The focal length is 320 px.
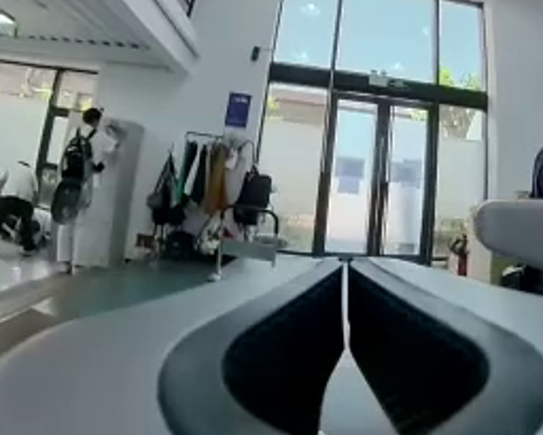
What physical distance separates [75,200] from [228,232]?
1.860m

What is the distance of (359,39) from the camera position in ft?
13.980

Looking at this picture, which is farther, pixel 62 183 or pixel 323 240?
pixel 323 240

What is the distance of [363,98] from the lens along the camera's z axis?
14.505 ft

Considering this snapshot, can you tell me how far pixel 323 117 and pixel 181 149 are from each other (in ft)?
6.733

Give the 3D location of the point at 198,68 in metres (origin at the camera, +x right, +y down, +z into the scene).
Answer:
(-1.109, -2.014, 4.219)

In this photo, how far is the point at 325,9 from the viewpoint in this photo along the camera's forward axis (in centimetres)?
422.4

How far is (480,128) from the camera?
14.108 ft

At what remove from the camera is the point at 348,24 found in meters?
4.237

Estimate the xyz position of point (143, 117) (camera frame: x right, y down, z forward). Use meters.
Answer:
(-1.841, -1.290, 4.345)

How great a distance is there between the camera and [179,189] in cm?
400.5

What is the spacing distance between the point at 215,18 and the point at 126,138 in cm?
214.4

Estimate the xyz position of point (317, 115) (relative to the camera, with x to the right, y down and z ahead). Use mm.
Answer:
(646, -1472, 4511)

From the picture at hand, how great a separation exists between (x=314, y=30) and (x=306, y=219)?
290.0 cm

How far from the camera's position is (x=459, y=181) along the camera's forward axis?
175.55 inches

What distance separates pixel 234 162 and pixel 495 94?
4.129 meters

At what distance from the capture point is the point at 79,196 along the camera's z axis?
3.573m

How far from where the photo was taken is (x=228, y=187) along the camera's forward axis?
4.093 m

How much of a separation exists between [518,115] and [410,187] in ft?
7.174
